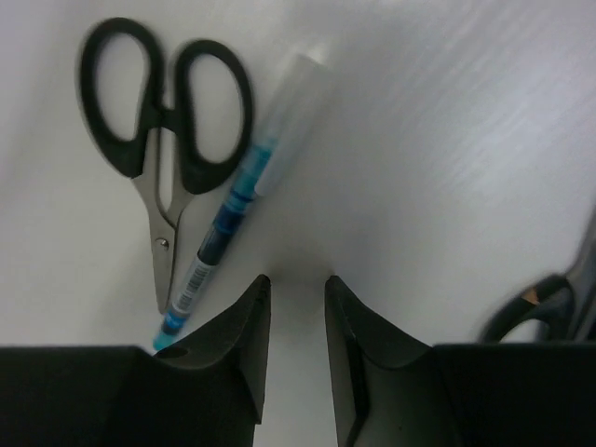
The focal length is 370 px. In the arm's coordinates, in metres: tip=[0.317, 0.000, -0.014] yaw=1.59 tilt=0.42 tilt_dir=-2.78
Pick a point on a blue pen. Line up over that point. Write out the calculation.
Blue pen: at (301, 95)
Going straight down, the gripper lands at: (298, 280)
Offset right in the image ≈ 0.002 m
Offset up in the image ≈ 0.072 m
Image right, in the arm's axes = (cos(yaw), sin(yaw)) = (cos(1.59), sin(1.59)) = (-0.019, 1.000)
Image up, in the arm's axes = (-sin(yaw), cos(yaw)) = (-1.000, -0.019)
Move = offset right × image right + offset up × image up = 0.002 × (-0.019, 1.000) + 0.072 × (-1.000, -0.019) = (-0.072, 0.001) m
Target = tip + move = (0.317, 0.000) + (-0.072, 0.001) = (0.245, 0.001) m
Length of the move = √((-0.072)² + 0.001²) = 0.072 m
Lined up before the move (within 0.02 m)? 0.072 ≥ 0.02, so no
